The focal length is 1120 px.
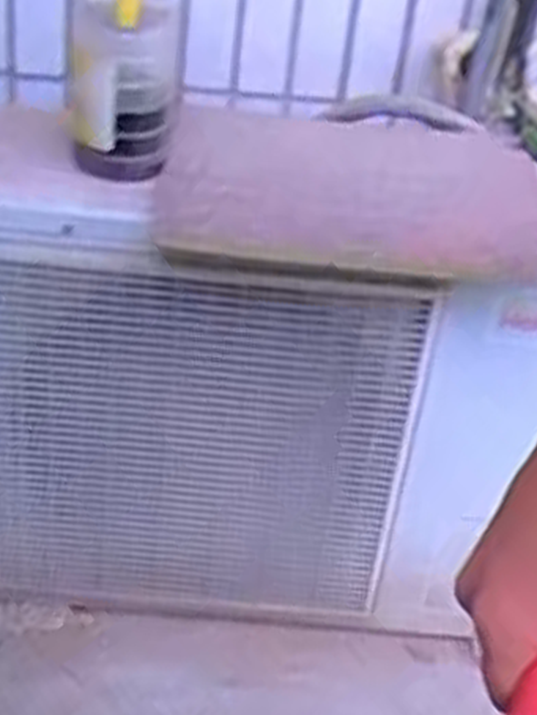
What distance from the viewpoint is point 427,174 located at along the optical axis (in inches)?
49.10

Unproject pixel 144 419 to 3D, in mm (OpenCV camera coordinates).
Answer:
(-135, 67, 1209)

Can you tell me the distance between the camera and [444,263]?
1.101m

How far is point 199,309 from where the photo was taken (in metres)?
1.113

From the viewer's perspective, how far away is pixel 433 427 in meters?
1.239

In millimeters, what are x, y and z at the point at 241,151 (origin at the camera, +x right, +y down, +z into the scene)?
(-29, -222, 1226)

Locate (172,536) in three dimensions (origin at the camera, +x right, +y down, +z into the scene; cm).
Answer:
(-11.2, 20.8, 129.3)

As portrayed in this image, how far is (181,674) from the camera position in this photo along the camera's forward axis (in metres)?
1.292

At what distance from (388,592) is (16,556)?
1.464 ft

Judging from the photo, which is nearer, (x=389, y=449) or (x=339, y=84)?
(x=389, y=449)

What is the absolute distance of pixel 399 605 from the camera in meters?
1.365

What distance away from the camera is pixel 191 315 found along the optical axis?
112.0 centimetres

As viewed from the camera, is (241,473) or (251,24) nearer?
(241,473)

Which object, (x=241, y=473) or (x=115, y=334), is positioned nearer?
(x=115, y=334)

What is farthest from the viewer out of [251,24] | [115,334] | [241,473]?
[251,24]

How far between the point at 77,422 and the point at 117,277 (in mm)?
172

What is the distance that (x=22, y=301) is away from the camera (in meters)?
1.101

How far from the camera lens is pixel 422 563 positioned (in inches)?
53.02

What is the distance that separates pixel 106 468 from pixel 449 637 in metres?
0.493

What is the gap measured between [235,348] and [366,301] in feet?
0.464

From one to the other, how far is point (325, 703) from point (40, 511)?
398 mm

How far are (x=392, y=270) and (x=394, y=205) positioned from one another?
0.106m

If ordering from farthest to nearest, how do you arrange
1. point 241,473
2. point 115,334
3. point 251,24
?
point 251,24 > point 241,473 > point 115,334
